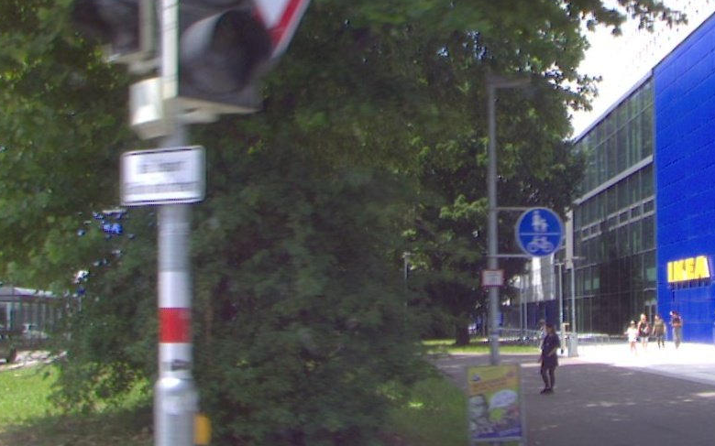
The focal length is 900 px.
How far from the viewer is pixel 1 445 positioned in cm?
926

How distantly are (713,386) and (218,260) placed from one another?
1628 cm

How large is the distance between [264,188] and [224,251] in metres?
0.73

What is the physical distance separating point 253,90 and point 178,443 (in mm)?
5461

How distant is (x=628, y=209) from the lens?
56086 mm

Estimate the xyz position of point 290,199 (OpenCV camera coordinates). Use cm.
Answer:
(-69, -22, 958)

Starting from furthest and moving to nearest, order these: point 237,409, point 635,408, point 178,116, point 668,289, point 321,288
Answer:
point 668,289 → point 635,408 → point 178,116 → point 237,409 → point 321,288

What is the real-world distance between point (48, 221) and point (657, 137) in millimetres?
45654

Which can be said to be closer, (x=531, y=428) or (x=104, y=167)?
(x=104, y=167)

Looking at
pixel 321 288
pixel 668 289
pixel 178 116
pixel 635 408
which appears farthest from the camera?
pixel 668 289

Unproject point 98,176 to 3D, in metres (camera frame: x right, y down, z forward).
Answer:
(-2.64, -0.44, 9.68)

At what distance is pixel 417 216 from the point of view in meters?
9.10

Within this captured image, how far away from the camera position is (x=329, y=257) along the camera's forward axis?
31.2 ft

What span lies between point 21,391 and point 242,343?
25.5 feet

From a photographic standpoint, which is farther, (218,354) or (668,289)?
(668,289)

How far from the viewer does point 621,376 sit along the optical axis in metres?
25.2

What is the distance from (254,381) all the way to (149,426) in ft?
6.34

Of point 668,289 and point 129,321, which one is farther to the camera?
point 668,289

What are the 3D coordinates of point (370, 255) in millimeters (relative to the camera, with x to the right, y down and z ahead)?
(167, 367, 10684)

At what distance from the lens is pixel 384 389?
8.66m

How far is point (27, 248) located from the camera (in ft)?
32.1

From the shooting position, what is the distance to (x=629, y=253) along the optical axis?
55.6 metres

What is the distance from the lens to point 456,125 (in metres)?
9.55
